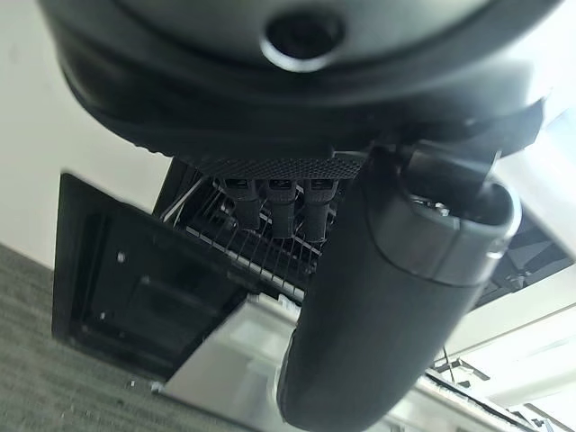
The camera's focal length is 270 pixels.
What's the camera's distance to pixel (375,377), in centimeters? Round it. 7
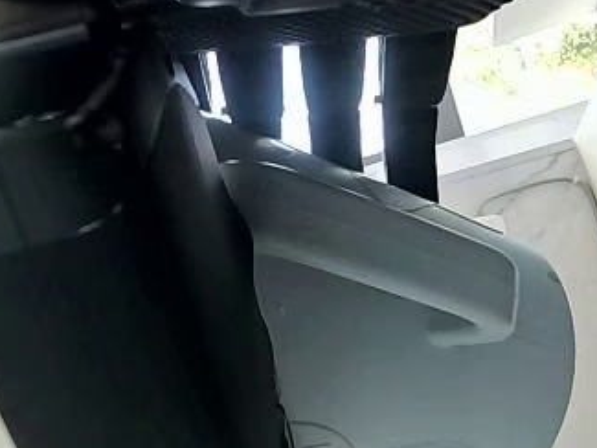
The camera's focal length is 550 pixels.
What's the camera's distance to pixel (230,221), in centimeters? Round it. 8
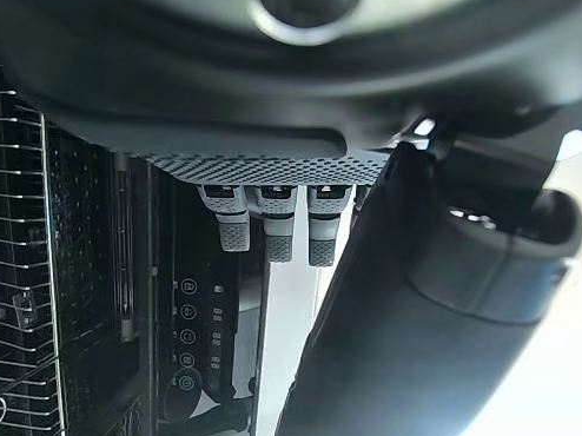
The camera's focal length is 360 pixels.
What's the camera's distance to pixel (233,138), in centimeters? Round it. 6
